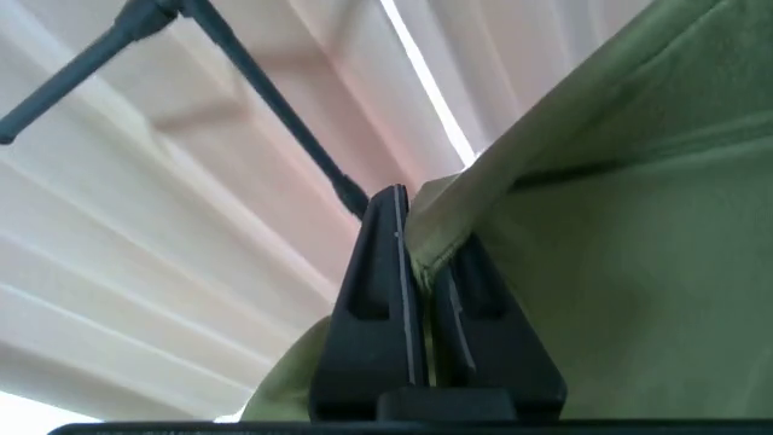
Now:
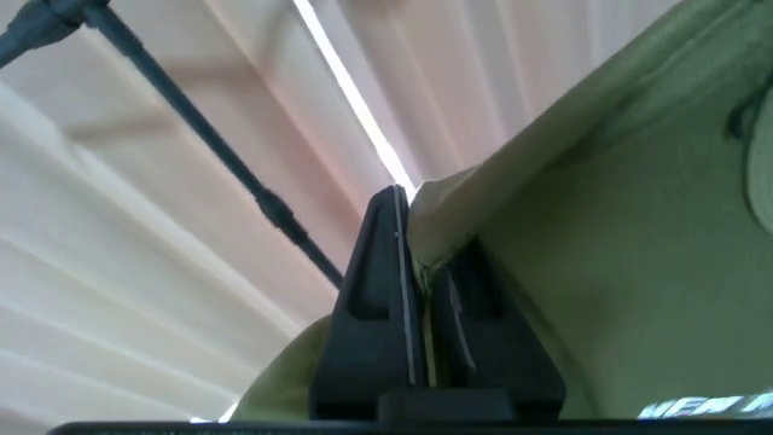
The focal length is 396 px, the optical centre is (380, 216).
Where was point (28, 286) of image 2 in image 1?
[118, 269]
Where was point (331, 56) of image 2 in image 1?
[404, 36]
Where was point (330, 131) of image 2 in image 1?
[398, 115]
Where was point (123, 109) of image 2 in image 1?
[203, 99]
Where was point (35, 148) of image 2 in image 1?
[125, 139]
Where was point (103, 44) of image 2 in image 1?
[185, 35]
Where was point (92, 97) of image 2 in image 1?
[175, 88]
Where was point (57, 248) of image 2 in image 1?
[142, 233]
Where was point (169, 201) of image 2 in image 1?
[243, 188]
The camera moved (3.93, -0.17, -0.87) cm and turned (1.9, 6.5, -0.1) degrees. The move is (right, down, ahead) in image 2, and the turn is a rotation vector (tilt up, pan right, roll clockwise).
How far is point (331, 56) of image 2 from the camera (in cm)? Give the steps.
In image 1: (404, 36)
Lens distortion: small
Without the rotation = (404, 36) rotated by (-1.9, -6.5, 0.1) degrees = (359, 52)
Disparity in x = 359 - 331 = 28 px
Pixels from centre = 359 - 380 = -21 px
Depth = (focal length * move right - pixels from centre * move ahead) / disparity = (396 * 3.93 - (-21) * (-0.87)) / 28 = (1556.28 - 18.27) / 28 = 1538.01 / 28 = 54.9 cm
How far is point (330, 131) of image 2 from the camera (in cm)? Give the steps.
In image 1: (398, 115)
Lens distortion: small
Without the rotation = (398, 115) rotated by (-1.9, -6.5, 0.1) degrees = (353, 129)
Disparity in x = 353 - 330 = 23 px
Pixels from centre = 353 - 380 = -27 px
Depth = (focal length * move right - pixels from centre * move ahead) / disparity = (396 * 3.93 - (-27) * (-0.87)) / 23 = (1556.28 - 23.49) / 23 = 1532.79 / 23 = 66.6 cm
